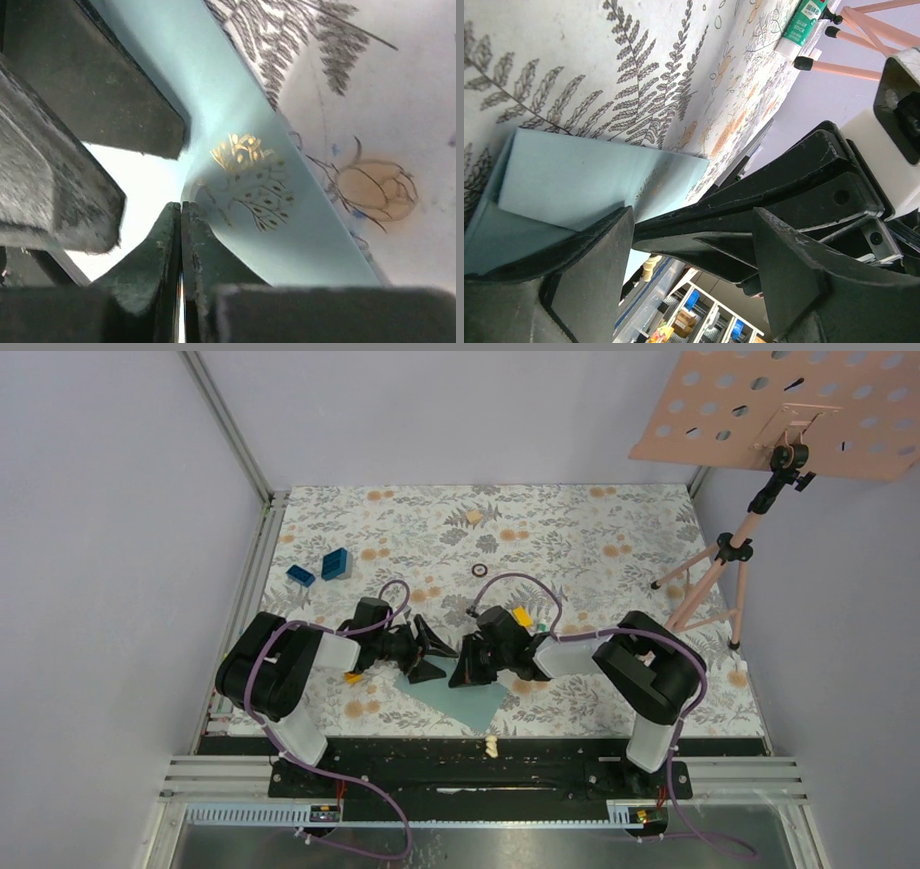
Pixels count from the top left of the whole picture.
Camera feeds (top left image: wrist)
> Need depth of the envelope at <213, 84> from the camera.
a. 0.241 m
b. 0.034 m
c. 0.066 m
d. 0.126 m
d
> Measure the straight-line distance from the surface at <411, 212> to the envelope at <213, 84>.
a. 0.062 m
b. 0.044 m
a
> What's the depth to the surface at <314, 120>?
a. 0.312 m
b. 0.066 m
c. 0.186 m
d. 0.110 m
d
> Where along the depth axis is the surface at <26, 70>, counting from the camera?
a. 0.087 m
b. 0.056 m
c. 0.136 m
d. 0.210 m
c
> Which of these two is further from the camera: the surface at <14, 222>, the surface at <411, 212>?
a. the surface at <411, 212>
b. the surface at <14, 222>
a
